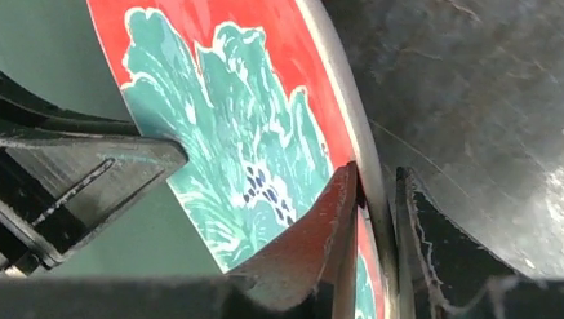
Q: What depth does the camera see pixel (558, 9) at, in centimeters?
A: ~15.4cm
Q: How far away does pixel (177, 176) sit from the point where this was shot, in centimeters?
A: ~30.2cm
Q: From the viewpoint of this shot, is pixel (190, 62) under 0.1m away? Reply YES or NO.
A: NO
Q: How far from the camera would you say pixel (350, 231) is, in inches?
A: ~4.3in
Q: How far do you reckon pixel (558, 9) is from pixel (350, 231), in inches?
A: ~4.0in
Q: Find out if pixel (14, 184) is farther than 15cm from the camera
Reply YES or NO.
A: YES
